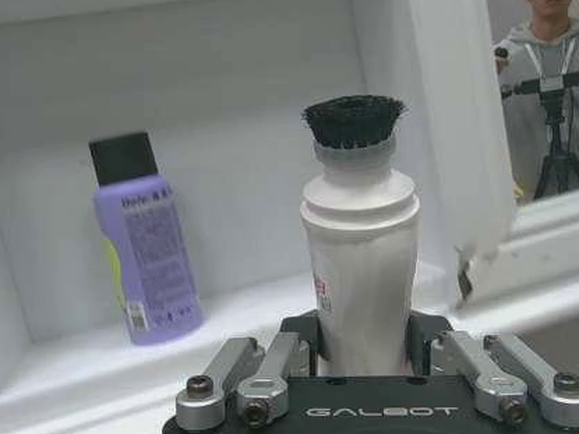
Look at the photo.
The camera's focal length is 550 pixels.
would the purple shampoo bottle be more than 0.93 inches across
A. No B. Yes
B.
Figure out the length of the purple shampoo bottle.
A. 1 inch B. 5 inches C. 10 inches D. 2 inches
B.
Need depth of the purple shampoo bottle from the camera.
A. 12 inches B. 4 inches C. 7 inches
A.
